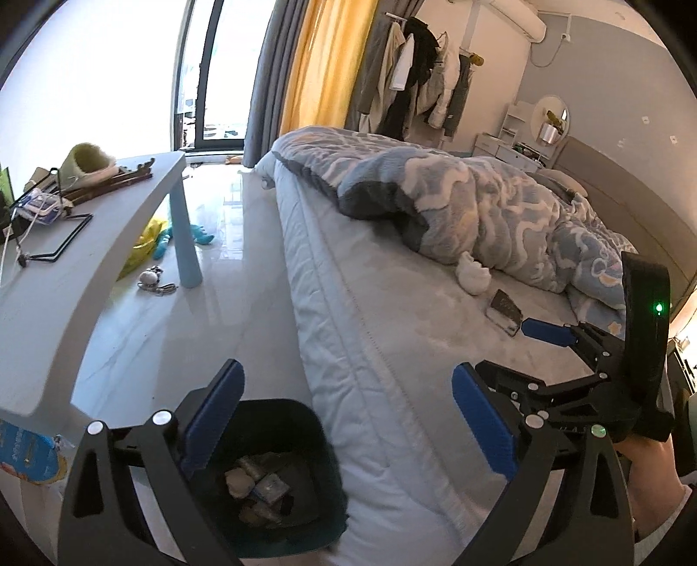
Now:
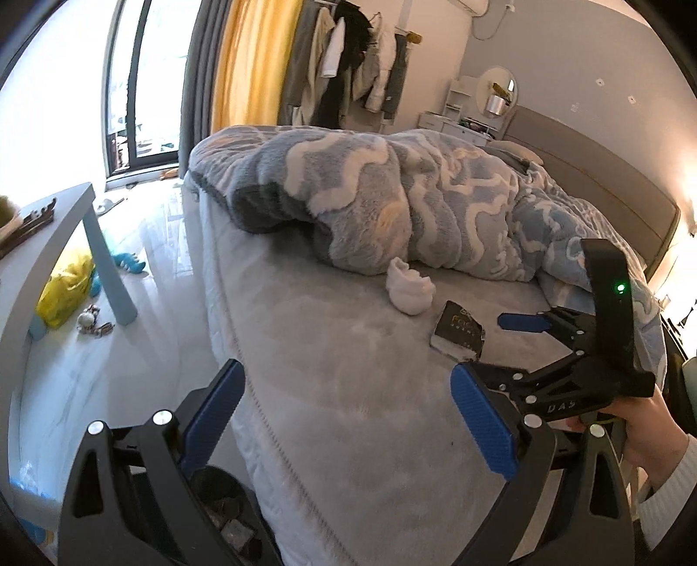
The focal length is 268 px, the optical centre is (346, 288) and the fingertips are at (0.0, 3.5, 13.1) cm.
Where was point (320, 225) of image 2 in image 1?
[419, 218]
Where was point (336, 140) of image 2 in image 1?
[437, 160]
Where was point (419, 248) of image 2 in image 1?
[481, 248]
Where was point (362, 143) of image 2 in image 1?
[453, 165]
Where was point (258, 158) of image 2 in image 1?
[380, 162]
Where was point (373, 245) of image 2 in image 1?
[453, 238]
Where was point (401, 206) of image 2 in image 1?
[474, 214]
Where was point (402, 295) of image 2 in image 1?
[468, 278]
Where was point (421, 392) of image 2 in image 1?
[481, 340]
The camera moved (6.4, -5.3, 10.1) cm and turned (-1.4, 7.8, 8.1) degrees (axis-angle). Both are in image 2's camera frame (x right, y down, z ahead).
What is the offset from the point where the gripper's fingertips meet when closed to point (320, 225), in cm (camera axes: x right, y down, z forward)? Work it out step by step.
Match in image 1: (419, 218)
Lens distortion: too large to triangulate
Depth ≈ 25.3 cm
Right of the camera ≈ -2.5 cm
Down from the camera ≈ -6.1 cm
Offset = (right, down, depth) - fingertips = (-2.5, -6.1, 25.3) - (0.0, 3.5, 13.1) = (-2.5, -9.6, 12.2) cm
Is that point where the fingertips would close? no
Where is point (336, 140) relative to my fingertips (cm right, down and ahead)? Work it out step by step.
Match in image 1: (437, 160)
Lens distortion: too large to triangulate
Depth ≈ 23.3 cm
Right of the camera ≈ -1.0 cm
Down from the camera ≈ -14.5 cm
Offset = (right, down, depth) - fingertips = (-1.0, -14.5, 23.3) - (0.0, 3.5, 13.1) = (-1.0, -18.0, 10.2) cm
Is that point where the fingertips would close? no
